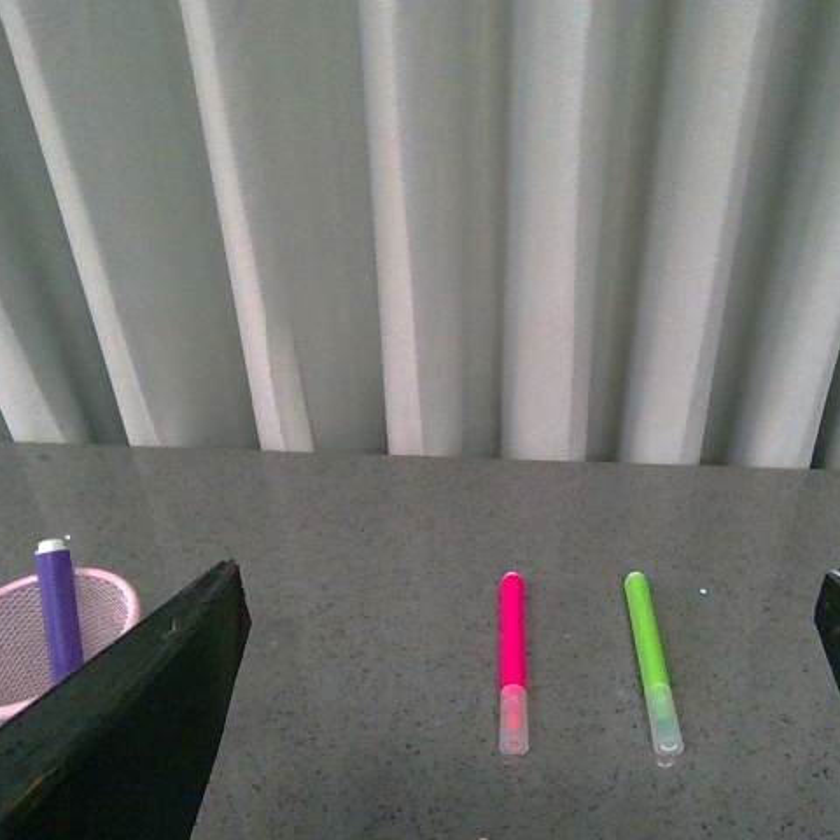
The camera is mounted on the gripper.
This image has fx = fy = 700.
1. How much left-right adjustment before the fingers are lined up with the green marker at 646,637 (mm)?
Roughly 107 mm right for the green marker at 646,637.
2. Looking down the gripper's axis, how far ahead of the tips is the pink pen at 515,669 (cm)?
I'd say 21.4 cm.
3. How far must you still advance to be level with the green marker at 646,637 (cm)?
Around 23.8 cm to go.
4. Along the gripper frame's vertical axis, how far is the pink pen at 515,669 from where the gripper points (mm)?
For the arm to point straight at the pink pen at 515,669, its up/down shift in the gripper's frame is 265 mm down.
